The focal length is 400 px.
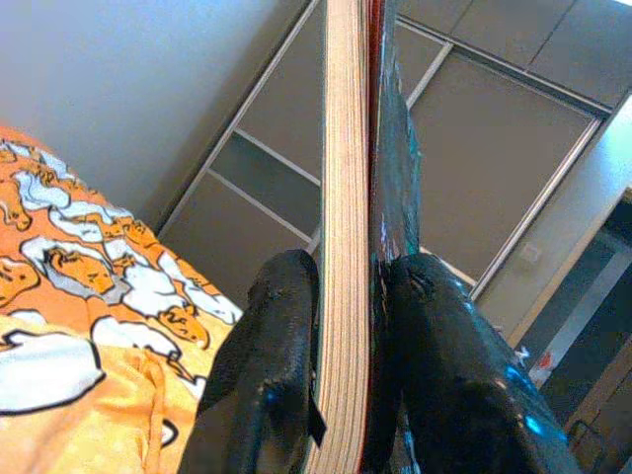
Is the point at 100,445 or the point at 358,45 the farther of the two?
the point at 100,445

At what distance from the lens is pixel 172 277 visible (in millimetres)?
906

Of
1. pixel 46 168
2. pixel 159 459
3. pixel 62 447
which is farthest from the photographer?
pixel 46 168

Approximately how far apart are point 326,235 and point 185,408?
46.1 centimetres

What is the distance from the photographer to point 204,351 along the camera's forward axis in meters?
0.715

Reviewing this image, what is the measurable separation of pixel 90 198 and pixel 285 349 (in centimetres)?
113.6

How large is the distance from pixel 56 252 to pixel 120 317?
0.192 metres

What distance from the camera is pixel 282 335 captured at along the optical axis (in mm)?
68

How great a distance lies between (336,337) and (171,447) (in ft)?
1.425

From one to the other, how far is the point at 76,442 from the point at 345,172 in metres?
0.410

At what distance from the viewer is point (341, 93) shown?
0.323 ft

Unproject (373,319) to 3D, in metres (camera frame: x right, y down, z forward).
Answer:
(0.010, 0.015, 0.075)

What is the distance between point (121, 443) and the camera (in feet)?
1.316

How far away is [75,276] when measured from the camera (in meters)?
0.685

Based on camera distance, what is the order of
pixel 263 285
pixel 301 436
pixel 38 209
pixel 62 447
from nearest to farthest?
pixel 301 436 < pixel 263 285 < pixel 62 447 < pixel 38 209

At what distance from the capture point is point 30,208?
79.5 centimetres

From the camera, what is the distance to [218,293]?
0.994 m

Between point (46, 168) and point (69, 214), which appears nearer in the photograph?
point (69, 214)

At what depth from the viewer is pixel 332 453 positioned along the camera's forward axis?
0.066 meters

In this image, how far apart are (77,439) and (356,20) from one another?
42.5cm

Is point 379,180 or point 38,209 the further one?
point 38,209

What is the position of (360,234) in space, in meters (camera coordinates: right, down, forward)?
(0.009, -0.001, 0.081)

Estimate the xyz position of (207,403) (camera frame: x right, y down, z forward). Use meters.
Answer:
(-0.017, 0.025, 0.061)
